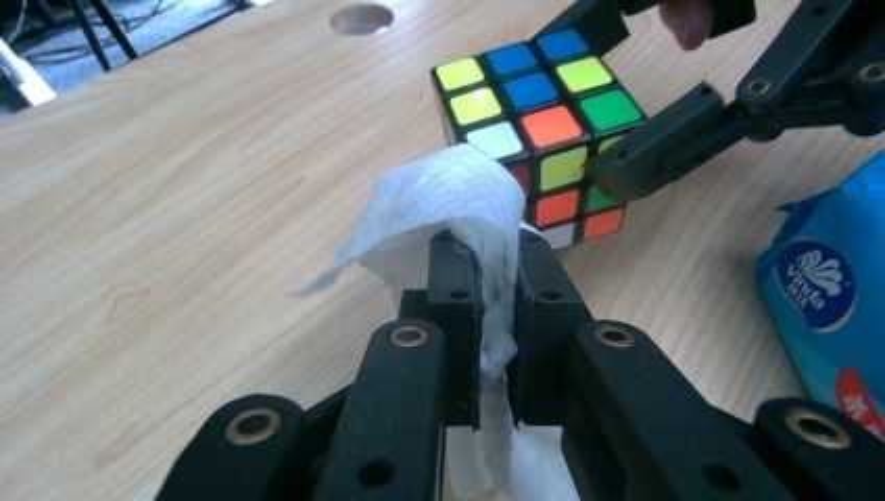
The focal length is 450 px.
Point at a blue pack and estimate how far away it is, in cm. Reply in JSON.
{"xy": [821, 266], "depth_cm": 16.0}
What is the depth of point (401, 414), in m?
0.052
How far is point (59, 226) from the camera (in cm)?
23.2
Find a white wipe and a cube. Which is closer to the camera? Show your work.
White wipe: pixel (453, 191), depth ≈ 8.6 cm
Cube: pixel (535, 103), depth ≈ 14.2 cm
Compare the depths: 8.6 < 14.2
Answer: white wipe
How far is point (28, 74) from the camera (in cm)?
128.1
